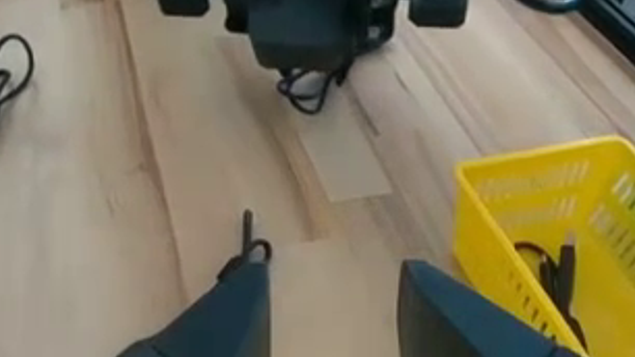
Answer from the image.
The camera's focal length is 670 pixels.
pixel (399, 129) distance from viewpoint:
45cm
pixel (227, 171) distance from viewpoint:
40cm
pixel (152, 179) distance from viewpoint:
39cm
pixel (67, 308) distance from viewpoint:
32cm
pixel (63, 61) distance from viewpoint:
46cm
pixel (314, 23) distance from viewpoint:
34cm
